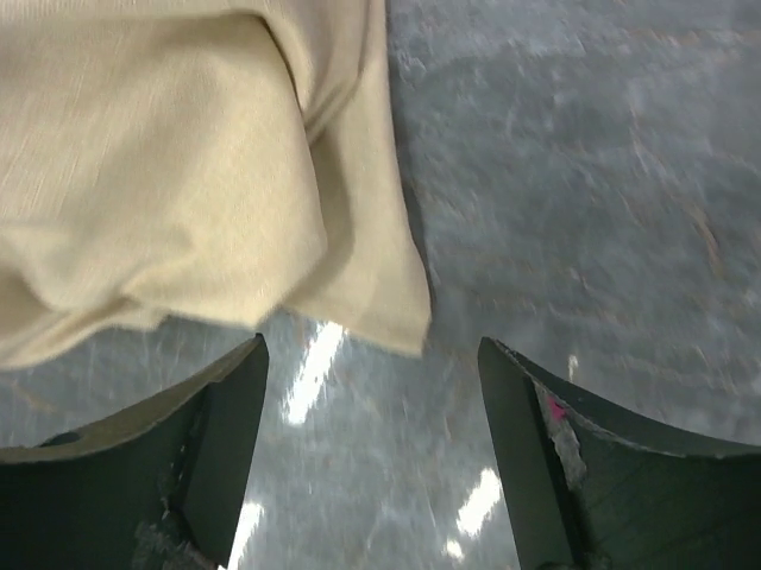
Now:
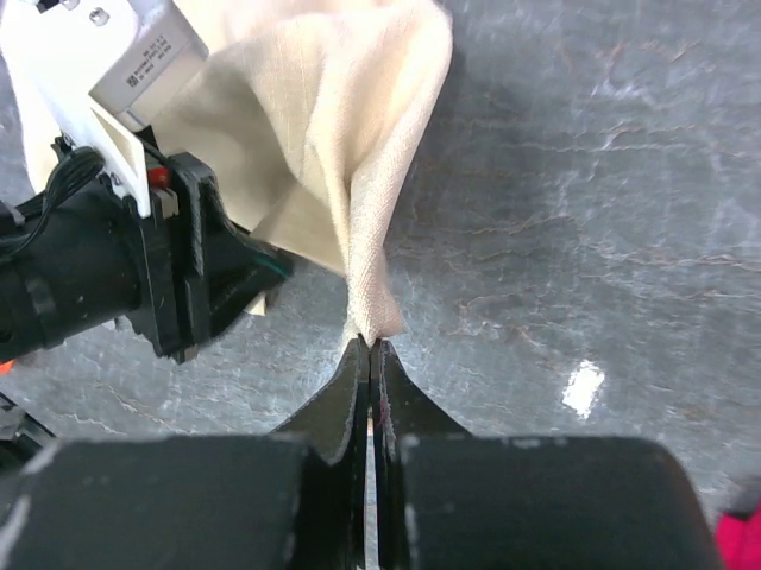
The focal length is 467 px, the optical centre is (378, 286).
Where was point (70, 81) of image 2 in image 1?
out of view
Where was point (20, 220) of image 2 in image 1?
moved
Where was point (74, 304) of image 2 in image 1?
moved
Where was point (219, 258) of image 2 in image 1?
moved
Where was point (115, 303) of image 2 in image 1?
moved
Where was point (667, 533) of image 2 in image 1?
on the gripper
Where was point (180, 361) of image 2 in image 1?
moved
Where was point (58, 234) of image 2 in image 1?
moved
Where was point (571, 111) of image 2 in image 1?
[706, 322]
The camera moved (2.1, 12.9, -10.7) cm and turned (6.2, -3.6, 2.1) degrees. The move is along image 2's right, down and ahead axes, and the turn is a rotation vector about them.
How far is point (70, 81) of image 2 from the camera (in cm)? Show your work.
In image 1: out of view, so can't triangulate
Depth by eye ≈ 15.6 cm
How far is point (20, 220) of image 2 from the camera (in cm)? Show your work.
In image 1: it moved, so can't triangulate
Depth by eye ≈ 17.6 cm
